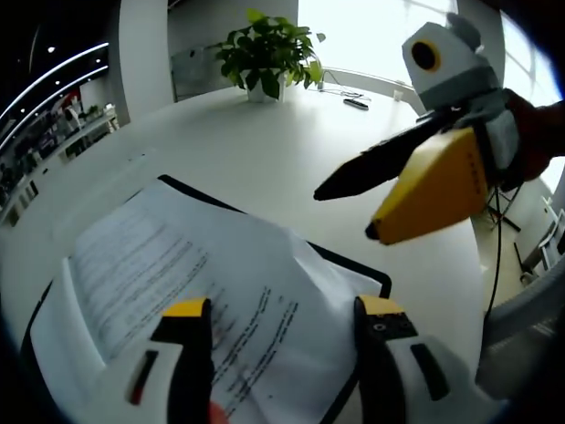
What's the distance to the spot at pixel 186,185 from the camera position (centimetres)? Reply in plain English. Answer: The camera sees the spot at pixel 186,185 at a depth of 22.8 centimetres.
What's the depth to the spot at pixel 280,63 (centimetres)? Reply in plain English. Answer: The spot at pixel 280,63 has a depth from the camera of 42.6 centimetres.
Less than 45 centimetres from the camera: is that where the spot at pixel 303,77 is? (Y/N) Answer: N
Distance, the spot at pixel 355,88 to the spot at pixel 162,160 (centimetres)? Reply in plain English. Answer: The distance of the spot at pixel 355,88 from the spot at pixel 162,160 is about 156.7 centimetres.
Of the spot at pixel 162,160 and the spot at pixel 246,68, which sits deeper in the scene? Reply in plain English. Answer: Of the spot at pixel 162,160 and the spot at pixel 246,68, the one with the larger depth is the spot at pixel 246,68.
